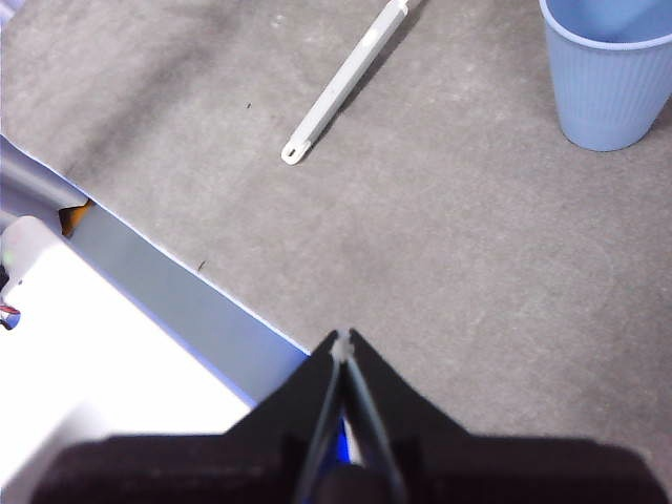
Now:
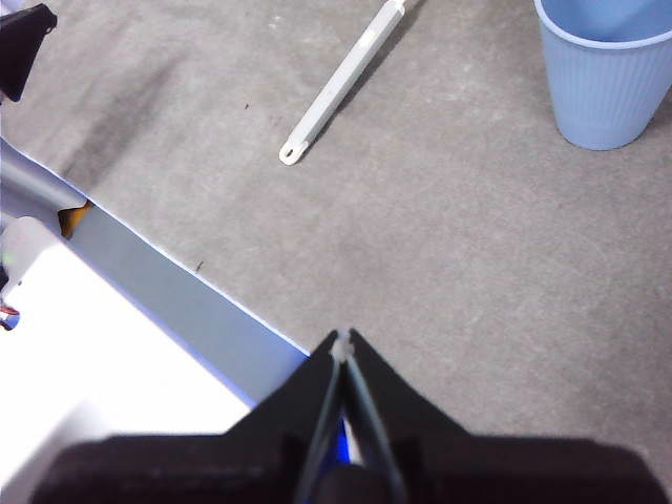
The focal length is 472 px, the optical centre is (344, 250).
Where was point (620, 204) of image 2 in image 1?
[623, 205]
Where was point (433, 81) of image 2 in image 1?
[435, 81]
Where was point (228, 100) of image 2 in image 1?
[230, 99]
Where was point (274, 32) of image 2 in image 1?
[276, 31]
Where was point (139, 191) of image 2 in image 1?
[140, 190]
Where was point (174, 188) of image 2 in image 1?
[176, 187]
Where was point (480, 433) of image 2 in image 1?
[482, 433]
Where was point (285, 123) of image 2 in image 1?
[287, 123]
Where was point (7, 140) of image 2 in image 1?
[9, 138]
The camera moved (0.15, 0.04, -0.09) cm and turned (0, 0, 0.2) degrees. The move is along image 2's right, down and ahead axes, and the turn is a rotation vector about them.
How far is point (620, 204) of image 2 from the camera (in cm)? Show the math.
Match in image 1: (623, 205)
Lens distortion: small
Without the rotation = (623, 205) rotated by (0, 0, -0.2) degrees = (623, 204)
Parallax in x = 623 - 620 = 3 px, too small to triangulate
Depth by eye ≈ 29.5 cm
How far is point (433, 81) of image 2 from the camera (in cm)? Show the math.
Match in image 1: (435, 81)
Lens distortion: small
Without the rotation = (435, 81) rotated by (0, 0, -0.2) degrees = (434, 81)
Parallax in x = 434 - 433 = 1 px, too small to triangulate
Depth by eye ≈ 37.6 cm
